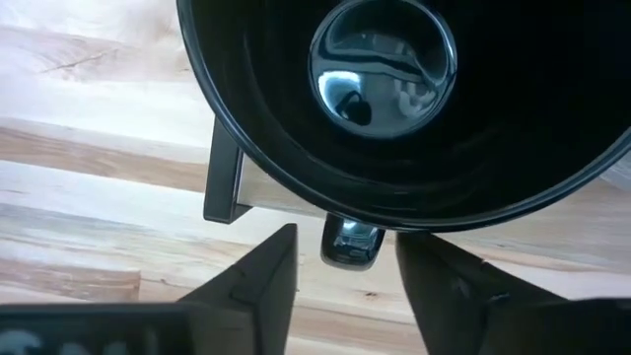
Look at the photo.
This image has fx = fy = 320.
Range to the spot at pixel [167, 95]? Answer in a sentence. The camera is 12.1 inches from the spot at pixel [167, 95].
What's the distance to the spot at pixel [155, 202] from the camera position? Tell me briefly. 12.5 inches or so.
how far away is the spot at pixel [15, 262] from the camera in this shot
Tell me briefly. About 13.0 inches from the camera.
